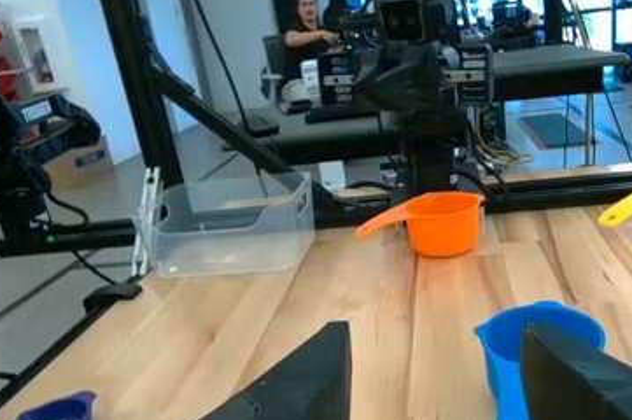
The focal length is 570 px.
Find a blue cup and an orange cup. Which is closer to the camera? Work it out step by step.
Blue cup: at (501, 331), depth ~ 40.0 cm
Orange cup: at (438, 235), depth ~ 62.0 cm
Compare the depths: 40.0 < 62.0
Answer: blue cup
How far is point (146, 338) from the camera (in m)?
0.54
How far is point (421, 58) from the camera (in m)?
0.53
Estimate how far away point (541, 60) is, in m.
1.12
